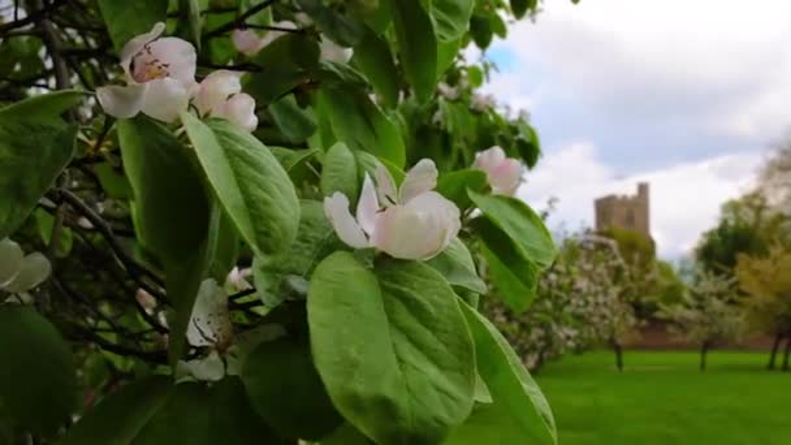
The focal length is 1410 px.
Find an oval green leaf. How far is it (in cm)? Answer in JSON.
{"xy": [246, 184], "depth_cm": 51.3}
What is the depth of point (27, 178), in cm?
52.1
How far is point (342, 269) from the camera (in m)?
0.508
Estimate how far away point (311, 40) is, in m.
0.747
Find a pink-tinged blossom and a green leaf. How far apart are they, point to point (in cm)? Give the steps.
Pink-tinged blossom: pixel (397, 215), depth ≈ 53.9 cm
Green leaf: pixel (168, 212), depth ≈ 52.3 cm
Offset in the image plane ≈ 8.5 cm
Depth offset = 53.9 − 52.3 = 1.6 cm
Straight-line distance = √(offset in the image plane² + depth offset²) = √(8.5² + 1.6²) = 8.6 cm
